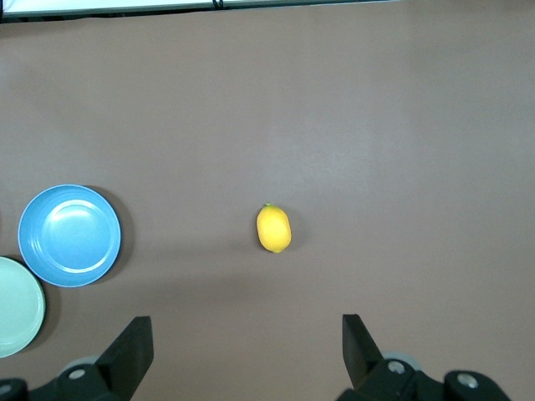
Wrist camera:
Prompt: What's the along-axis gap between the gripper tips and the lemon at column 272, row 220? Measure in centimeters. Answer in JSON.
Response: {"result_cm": 39.9}

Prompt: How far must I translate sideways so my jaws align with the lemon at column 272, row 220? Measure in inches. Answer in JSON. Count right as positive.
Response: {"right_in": 0.7}

